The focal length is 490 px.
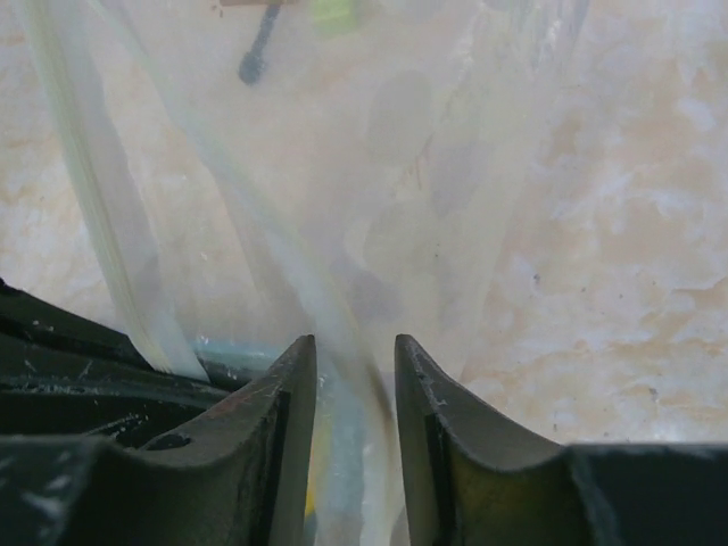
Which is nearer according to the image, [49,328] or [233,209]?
[49,328]

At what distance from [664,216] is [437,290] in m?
0.134

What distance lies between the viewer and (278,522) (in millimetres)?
75

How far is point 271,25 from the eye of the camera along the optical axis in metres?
0.410

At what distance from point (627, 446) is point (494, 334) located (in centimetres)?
25.8

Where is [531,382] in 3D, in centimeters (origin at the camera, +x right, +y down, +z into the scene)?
(9.3, 6.1, 27.0)

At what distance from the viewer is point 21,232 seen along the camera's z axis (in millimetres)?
434

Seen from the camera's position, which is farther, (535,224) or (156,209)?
(156,209)

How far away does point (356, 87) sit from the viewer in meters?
0.364

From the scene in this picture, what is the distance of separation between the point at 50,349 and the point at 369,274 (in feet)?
0.696

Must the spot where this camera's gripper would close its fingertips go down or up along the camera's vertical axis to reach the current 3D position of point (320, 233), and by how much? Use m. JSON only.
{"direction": "up", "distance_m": 0.048}

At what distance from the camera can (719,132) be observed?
27.6cm

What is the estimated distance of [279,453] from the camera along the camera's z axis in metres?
0.075

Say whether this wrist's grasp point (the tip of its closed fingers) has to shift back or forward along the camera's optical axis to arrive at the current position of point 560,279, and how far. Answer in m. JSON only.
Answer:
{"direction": "forward", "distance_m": 0.132}

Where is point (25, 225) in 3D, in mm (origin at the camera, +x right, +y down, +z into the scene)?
(-300, -42, 435)

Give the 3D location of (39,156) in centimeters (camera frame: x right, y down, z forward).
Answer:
(-30.1, -10.8, 45.6)

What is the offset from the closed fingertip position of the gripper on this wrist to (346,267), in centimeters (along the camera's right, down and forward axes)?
(-0.9, -2.5, 17.5)

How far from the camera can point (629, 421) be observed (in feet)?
0.822

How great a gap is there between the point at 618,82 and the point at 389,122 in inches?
5.80

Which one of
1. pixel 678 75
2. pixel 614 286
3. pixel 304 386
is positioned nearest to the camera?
pixel 304 386

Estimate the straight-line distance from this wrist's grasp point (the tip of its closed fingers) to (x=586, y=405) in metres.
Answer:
0.171

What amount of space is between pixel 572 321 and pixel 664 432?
0.070 metres

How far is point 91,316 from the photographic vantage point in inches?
15.04

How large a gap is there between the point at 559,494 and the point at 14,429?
13.3cm

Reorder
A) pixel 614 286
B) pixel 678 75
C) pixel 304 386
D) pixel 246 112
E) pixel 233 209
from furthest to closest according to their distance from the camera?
pixel 246 112, pixel 233 209, pixel 678 75, pixel 614 286, pixel 304 386

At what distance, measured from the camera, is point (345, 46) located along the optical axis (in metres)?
0.379
